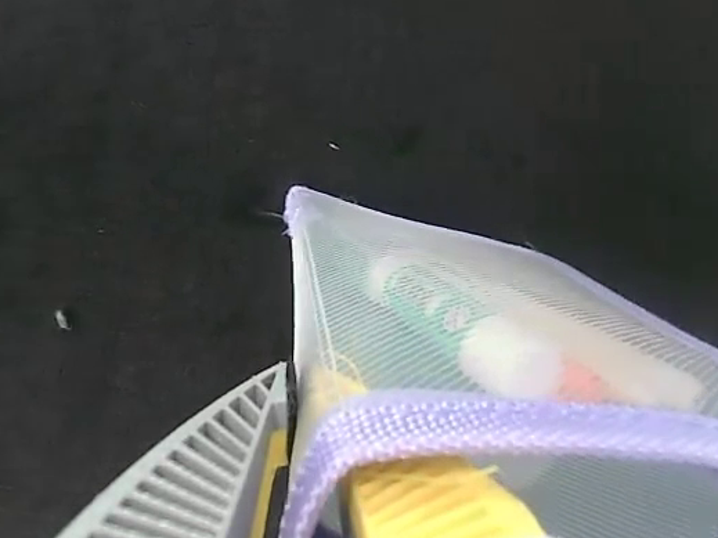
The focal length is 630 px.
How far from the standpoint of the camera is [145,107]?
0.278 metres

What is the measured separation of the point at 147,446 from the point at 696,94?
12.13 inches

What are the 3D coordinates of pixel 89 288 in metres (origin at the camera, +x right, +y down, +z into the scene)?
(-0.117, 0.008, 0.274)

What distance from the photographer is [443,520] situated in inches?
3.36

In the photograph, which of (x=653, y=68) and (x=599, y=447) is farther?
(x=653, y=68)

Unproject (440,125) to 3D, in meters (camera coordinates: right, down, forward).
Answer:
(0.038, -0.067, 0.295)

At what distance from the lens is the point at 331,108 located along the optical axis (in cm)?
28.8

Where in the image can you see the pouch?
(519, 298)

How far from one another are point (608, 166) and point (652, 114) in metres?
0.035

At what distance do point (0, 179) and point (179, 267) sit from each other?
8.2cm

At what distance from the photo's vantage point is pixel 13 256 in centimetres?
27.1

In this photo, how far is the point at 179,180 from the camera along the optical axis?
27.9 centimetres

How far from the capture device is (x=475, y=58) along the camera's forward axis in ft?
0.977

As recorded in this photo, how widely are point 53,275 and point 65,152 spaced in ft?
0.175

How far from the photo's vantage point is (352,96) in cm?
28.9

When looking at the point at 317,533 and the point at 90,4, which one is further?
the point at 90,4

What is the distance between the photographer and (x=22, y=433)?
0.270m
